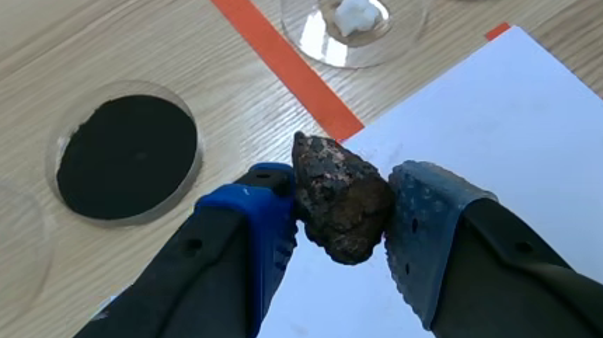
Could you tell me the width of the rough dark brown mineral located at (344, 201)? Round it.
0.03 meters
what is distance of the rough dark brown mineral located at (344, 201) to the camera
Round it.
0.13 meters
